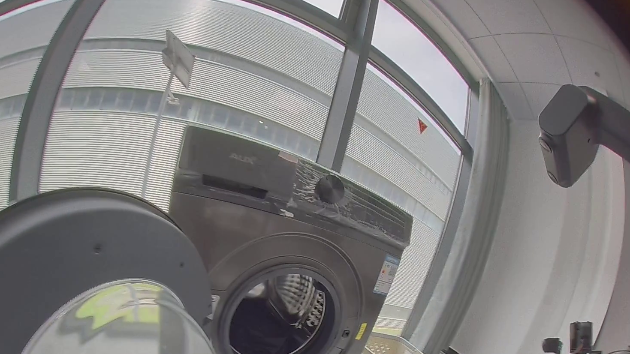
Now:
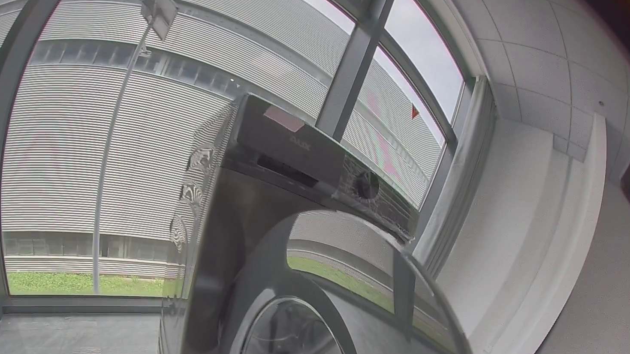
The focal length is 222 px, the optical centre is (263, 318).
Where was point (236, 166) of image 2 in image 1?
[187, 189]
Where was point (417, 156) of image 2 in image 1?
[438, 171]
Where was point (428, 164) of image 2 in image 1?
[450, 178]
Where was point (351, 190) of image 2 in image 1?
[310, 196]
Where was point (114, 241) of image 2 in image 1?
hidden
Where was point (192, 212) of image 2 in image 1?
hidden
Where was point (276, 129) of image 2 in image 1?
[217, 149]
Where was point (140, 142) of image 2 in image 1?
[156, 182]
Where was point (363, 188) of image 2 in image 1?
[325, 193]
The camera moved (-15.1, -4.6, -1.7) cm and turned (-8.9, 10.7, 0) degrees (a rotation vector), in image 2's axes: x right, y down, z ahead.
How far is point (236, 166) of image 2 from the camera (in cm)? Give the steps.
Match in image 1: (187, 189)
Lens distortion: too large to triangulate
Estimated depth: about 28.7 cm
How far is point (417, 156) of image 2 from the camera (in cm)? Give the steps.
Match in image 1: (438, 171)
Lens distortion: too large to triangulate
Estimated depth: about 132.6 cm
